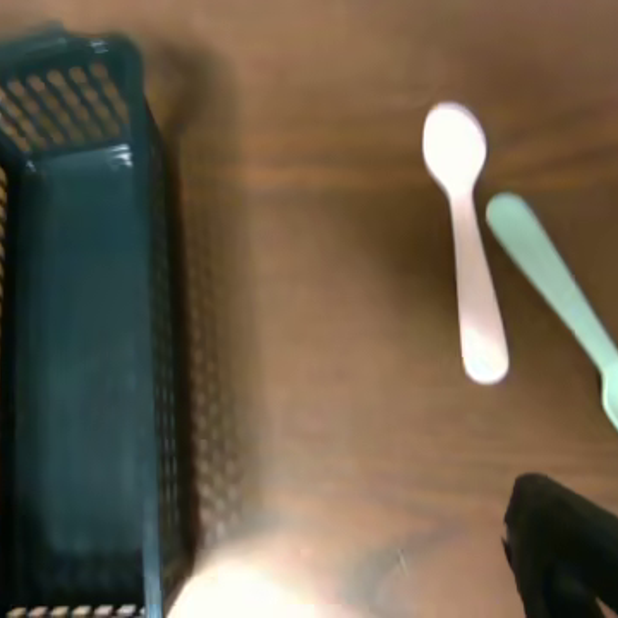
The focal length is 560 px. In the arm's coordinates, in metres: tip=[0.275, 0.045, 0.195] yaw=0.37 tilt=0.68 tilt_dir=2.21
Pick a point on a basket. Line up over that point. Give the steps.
Basket: at (55, 309)
Going straight down, the gripper lands at: (323, 461)
Error right in the picture ≈ -0.158 m
Error up in the picture ≈ 0.085 m
Picture right, in the arm's axes = (cos(yaw), sin(yaw)) = (cos(0.37), sin(0.37)) = (0.932, 0.362)
Picture up, in the arm's axes = (-sin(yaw), cos(yaw)) = (-0.362, 0.932)
Move = error right × picture right + error up × picture up = -0.158 × (0.932, 0.362) + 0.085 × (-0.362, 0.932) = (-0.178, 0.022) m
New position = tip + move = (0.275, 0.045) + (-0.178, 0.022) = (0.097, 0.067) m
Length of the move = √((-0.178)² + 0.022²) = 0.179 m
Lined up to begin with (within 0.02 m)? 0.179 ≥ 0.02, so no
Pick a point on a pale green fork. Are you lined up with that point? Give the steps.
Pale green fork: at (589, 335)
Going straight down, the gripper lands at: (323, 461)
Error right in the picture ≈ 0.135 m
Error up in the picture ≈ 0.063 m
Picture right, in the arm's axes = (cos(yaw), sin(yaw)) = (cos(0.37), sin(0.37)) = (0.932, 0.362)
Picture up, in the arm's axes = (-sin(yaw), cos(yaw)) = (-0.362, 0.932)
Move = error right × picture right + error up × picture up = 0.135 × (0.932, 0.362) + 0.063 × (-0.362, 0.932) = (0.103, 0.108) m
New position = tip + move = (0.275, 0.045) + (0.103, 0.108) = (0.378, 0.153) m
Length of the move = √(0.103² + 0.108²) = 0.149 m
Lined up (within 0.02 m)? 0.149 ≥ 0.02, so no
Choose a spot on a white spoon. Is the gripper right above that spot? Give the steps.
White spoon: at (471, 224)
Going straight down, the gripper lands at: (323, 461)
Error right in the picture ≈ 0.083 m
Error up in the picture ≈ 0.126 m
Picture right, in the arm's axes = (cos(yaw), sin(yaw)) = (cos(0.37), sin(0.37)) = (0.932, 0.362)
Picture up, in the arm's axes = (-sin(yaw), cos(yaw)) = (-0.362, 0.932)
Move = error right × picture right + error up × picture up = 0.083 × (0.932, 0.362) + 0.126 × (-0.362, 0.932) = (0.032, 0.147) m
New position = tip + move = (0.275, 0.045) + (0.032, 0.147) = (0.307, 0.192) m
Length of the move = √(0.032² + 0.147²) = 0.150 m
Lined up (within 0.02 m)? 0.150 ≥ 0.02, so no
